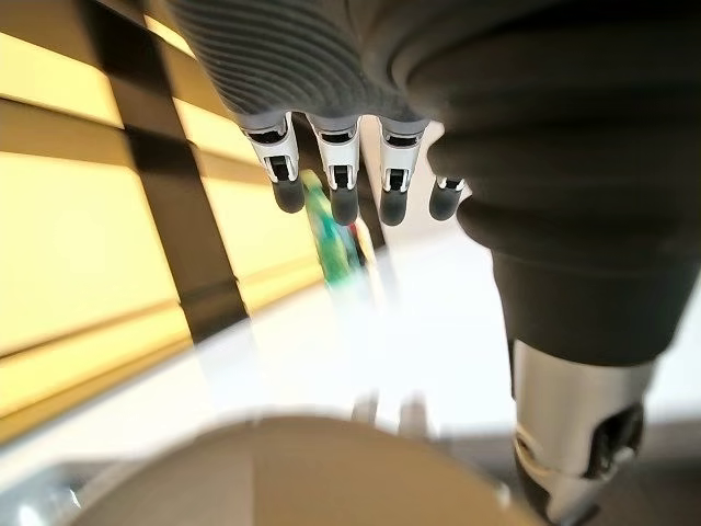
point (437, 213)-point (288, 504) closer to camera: Point (288, 504).
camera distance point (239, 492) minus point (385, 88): 2.5 centimetres.
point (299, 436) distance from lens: 10.7 centimetres.
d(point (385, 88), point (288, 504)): 10.4 centimetres.
